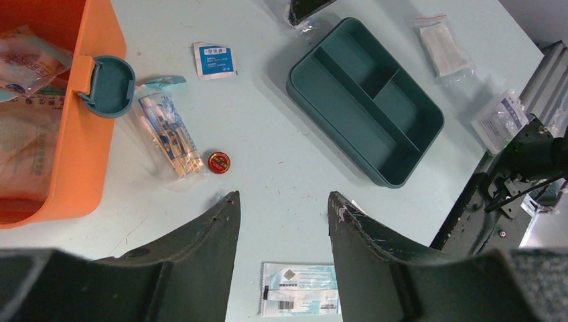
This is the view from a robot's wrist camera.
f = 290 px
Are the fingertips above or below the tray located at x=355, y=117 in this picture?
below

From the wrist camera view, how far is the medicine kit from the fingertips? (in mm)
~186 mm

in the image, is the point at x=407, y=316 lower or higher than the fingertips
lower

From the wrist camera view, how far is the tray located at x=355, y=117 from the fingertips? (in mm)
~292 mm

